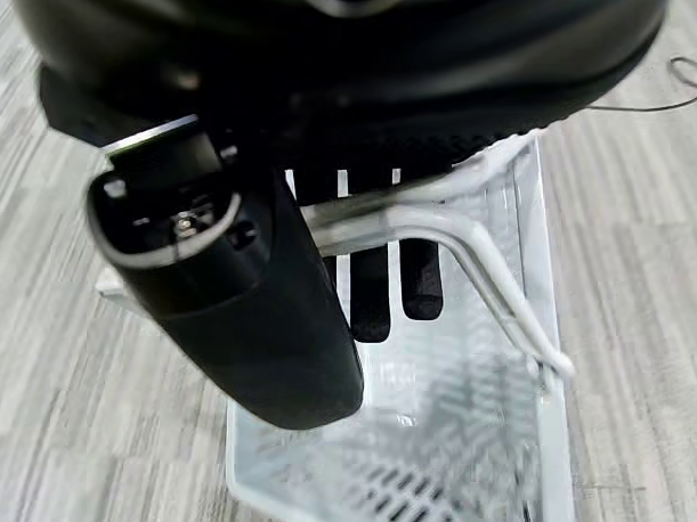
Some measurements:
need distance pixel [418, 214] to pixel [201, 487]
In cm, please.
68.6 centimeters.
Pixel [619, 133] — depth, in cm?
82.2 centimeters.
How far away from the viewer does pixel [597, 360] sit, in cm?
59.9 centimeters.
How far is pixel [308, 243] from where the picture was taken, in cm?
6.9 centimeters.
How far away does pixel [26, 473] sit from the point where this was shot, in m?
0.612 meters.
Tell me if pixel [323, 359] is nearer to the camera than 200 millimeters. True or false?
True.
